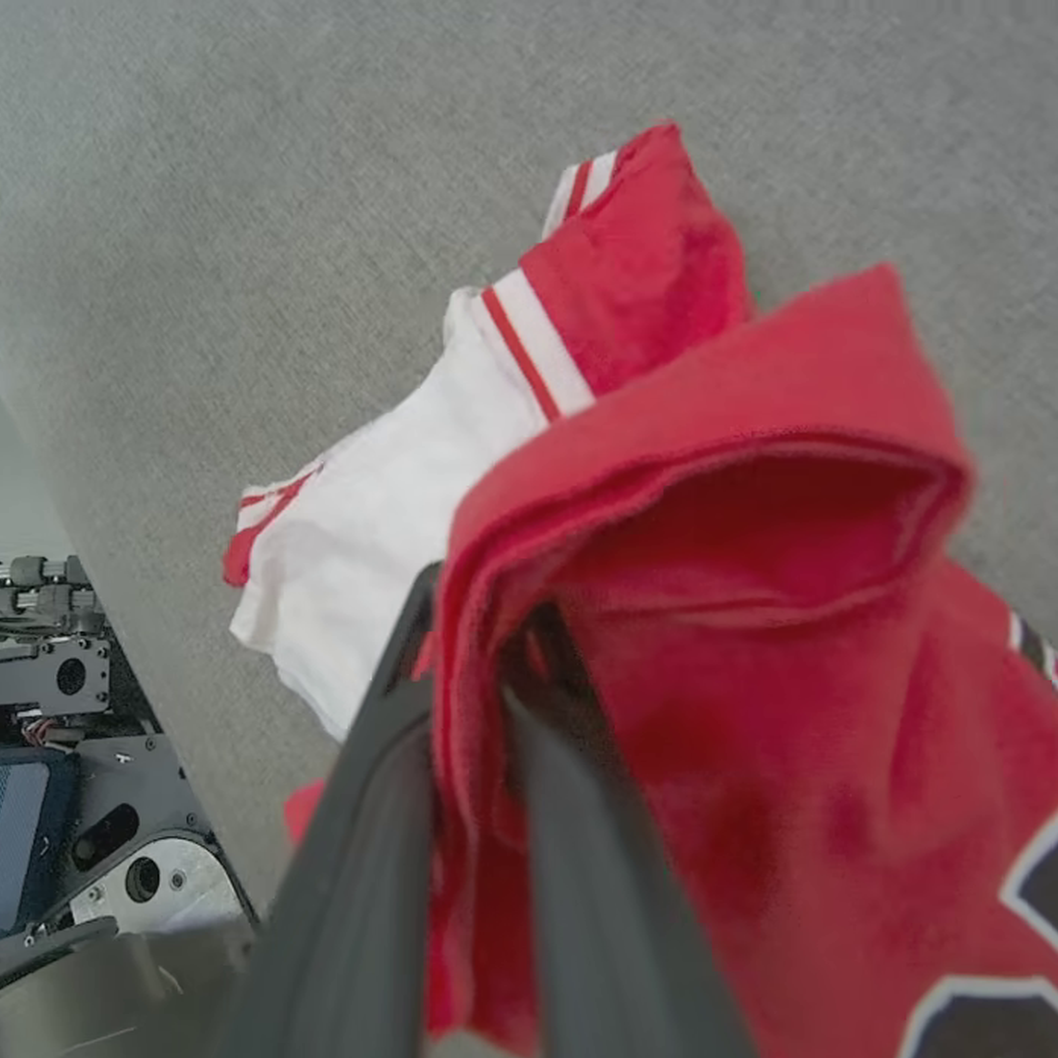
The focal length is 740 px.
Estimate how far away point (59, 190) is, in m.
0.31
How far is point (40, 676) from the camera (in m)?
0.52
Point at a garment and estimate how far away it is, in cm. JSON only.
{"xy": [621, 290], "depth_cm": 17.9}
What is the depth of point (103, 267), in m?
0.29
